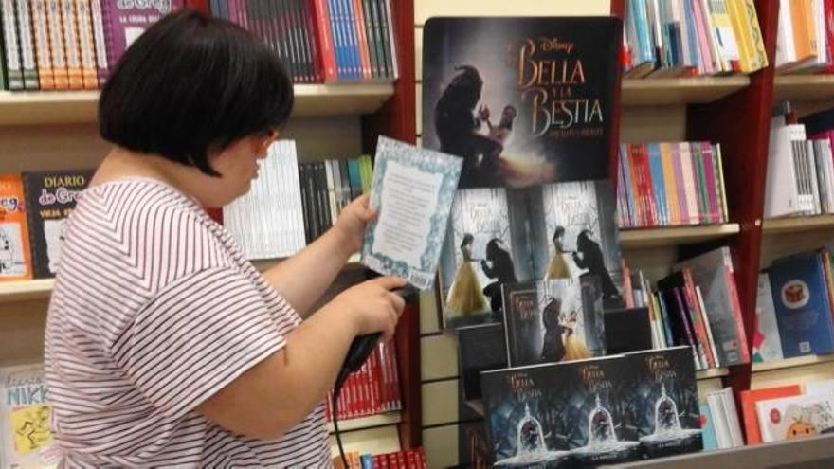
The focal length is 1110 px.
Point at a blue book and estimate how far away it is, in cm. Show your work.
Position in the image: (408, 210)
Opposite edges: (401, 277), (416, 148)
Size in pixels = sqrt((416 - 401)**2 + (277 - 148)**2) = 130 px
Real size ~ 19.9 cm
Distance = focal length * real size / size in pixels = 1110 * 19.9 / 130 = 169.9 cm
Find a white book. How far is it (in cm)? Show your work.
Position in the image: (269, 208)
Opposite edges: (258, 258), (285, 142)
Size in pixels = sqrt((285 - 258)**2 + (258 - 142)**2) = 119 px
Real size ~ 22.2 cm
Distance = focal length * real size / size in pixels = 1110 * 22.2 / 119 = 207.1 cm
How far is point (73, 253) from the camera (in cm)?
139.9
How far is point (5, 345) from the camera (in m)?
2.140
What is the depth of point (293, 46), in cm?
206.8
